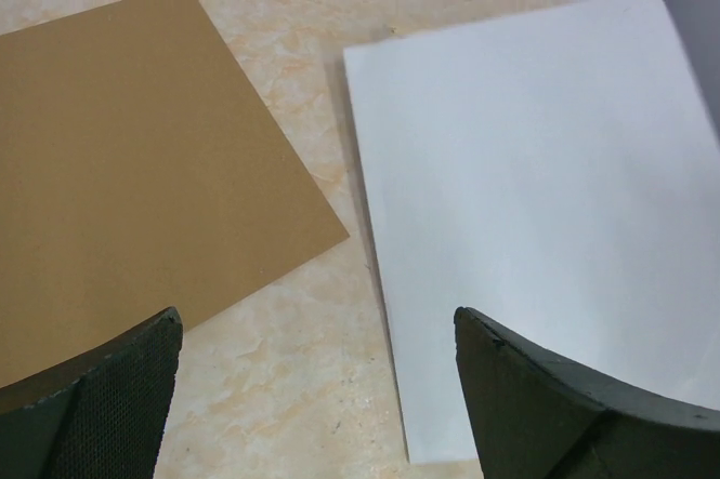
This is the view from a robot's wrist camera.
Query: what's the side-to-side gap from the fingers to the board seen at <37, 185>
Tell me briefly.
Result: Something like 9.1 in to the left.
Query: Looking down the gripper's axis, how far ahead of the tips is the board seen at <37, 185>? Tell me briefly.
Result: About 8.2 in, forward only.
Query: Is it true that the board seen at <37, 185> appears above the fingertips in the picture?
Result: Yes.
